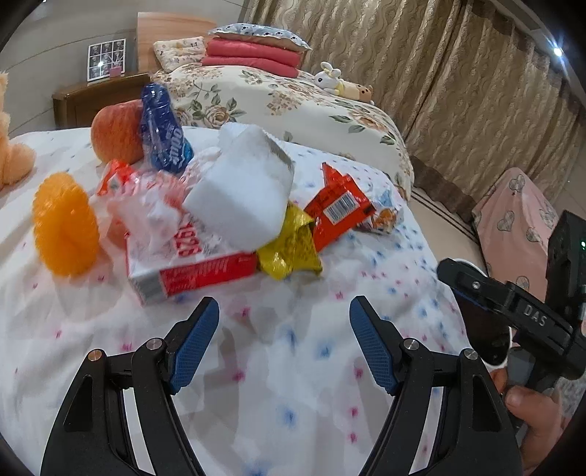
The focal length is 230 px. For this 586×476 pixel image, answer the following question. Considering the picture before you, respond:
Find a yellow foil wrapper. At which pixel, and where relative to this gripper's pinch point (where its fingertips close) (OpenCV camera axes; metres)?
[289,250], offset (0.005, -0.029, 0.008)

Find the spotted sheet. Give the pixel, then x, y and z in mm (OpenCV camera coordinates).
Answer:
(293,365), at (7, 76, 123)

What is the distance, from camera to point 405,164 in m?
0.763

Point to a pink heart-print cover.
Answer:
(520, 226)

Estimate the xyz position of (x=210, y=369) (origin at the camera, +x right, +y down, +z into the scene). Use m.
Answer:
(-0.041, 0.073, 0.109)

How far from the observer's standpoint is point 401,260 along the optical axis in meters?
0.215

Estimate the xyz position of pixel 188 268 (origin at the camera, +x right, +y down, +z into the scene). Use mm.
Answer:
(-54, 16, 123)

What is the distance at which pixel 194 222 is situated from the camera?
143mm

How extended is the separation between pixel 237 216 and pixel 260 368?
3.45 inches

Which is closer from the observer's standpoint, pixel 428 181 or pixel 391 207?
pixel 391 207

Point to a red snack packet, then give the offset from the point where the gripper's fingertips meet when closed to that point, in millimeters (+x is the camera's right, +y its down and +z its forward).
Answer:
(338, 208), offset (46, -61, 48)

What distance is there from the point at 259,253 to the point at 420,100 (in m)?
1.968

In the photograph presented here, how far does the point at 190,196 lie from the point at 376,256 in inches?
7.06

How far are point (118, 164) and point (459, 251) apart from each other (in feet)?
5.942

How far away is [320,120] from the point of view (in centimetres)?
78.1

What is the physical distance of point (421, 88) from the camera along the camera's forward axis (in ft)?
4.059

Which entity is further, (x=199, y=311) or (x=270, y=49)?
(x=270, y=49)

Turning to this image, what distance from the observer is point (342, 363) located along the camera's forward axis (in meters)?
0.131

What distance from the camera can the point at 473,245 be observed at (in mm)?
1418

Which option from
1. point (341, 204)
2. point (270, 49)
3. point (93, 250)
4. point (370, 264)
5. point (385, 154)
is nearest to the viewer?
point (93, 250)

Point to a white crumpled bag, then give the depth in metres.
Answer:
[151, 210], 0.098 metres

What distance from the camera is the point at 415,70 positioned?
1164 millimetres

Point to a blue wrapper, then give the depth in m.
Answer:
(162, 135), 0.184 m
